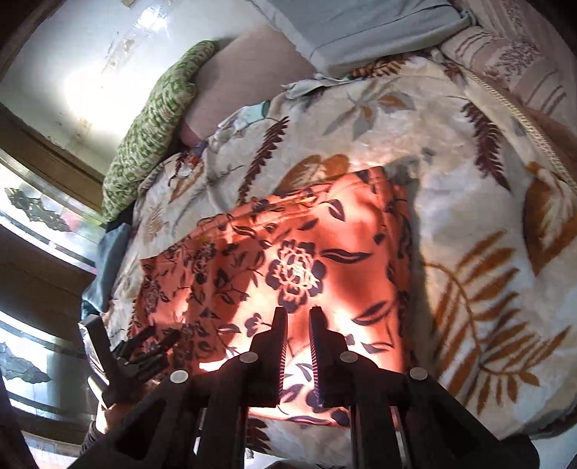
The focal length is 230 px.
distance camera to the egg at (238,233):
not in this picture
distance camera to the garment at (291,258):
8.9 inches
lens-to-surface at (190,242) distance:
13.8 inches
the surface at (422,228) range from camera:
7.0 inches
